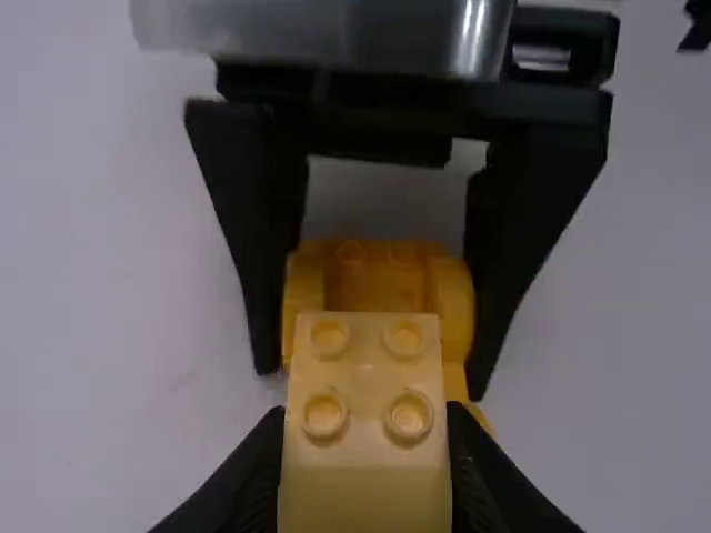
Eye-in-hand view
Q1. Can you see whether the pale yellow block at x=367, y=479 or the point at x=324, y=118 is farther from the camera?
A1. point at x=324, y=118

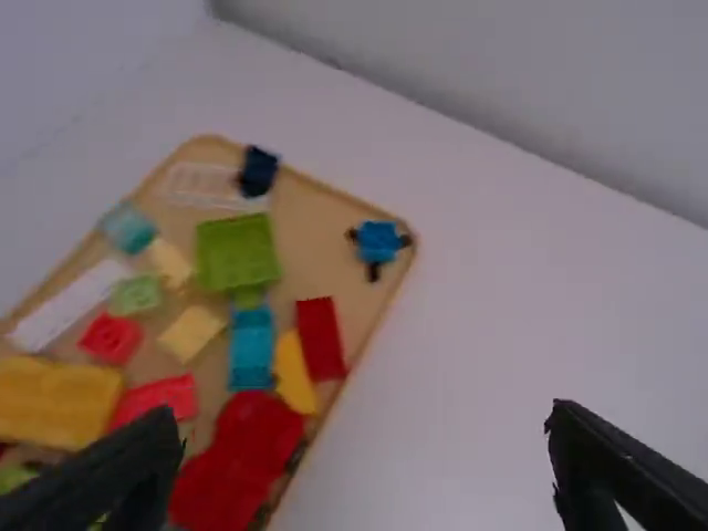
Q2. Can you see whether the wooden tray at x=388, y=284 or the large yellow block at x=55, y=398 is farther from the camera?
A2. wooden tray

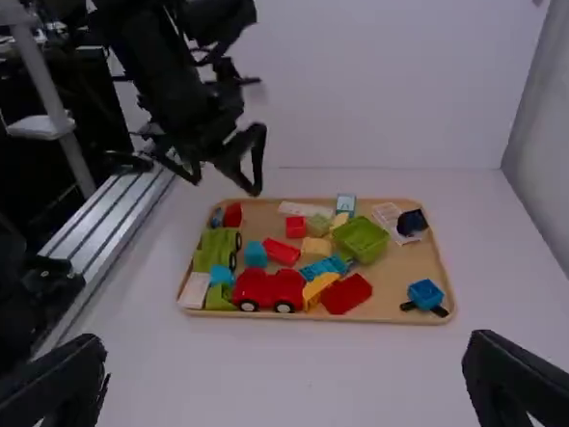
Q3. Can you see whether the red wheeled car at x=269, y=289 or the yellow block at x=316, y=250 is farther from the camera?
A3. yellow block

